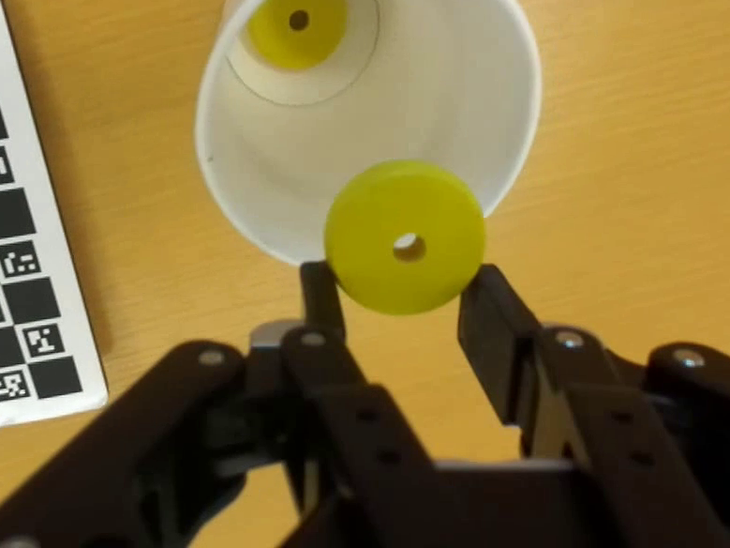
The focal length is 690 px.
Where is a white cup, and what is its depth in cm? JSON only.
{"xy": [453, 89], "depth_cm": 21.2}
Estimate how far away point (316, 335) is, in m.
0.128
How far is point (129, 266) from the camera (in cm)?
30.3
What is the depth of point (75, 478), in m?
0.090
